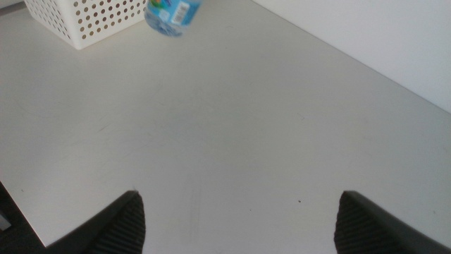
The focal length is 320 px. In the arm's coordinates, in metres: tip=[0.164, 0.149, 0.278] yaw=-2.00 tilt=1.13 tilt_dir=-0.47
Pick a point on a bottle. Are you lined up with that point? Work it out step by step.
Bottle: at (171, 14)
Where the gripper would land if lowered straight down: below the image
Error right in the image ~ -0.069 m
Error up in the image ~ 0.326 m
Image right, in the arm's axes = (cos(yaw), sin(yaw)) = (cos(-2.00), sin(-2.00)) = (-0.416, -0.909)
Image up, in the arm's axes = (-sin(yaw), cos(yaw)) = (0.909, -0.416)
Move = error right * image right + error up * image up = -0.069 * (-0.416, -0.909) + 0.326 * (0.909, -0.416) = (0.325, -0.073) m
Goal = tip + move = (0.164, 0.149) + (0.325, -0.073) = (0.489, 0.076) m
Distance to move = sqrt(0.325**2 + (-0.073)**2) = 0.333 m
Lined up (within 0.02 m)? 0.333 >= 0.02, so no
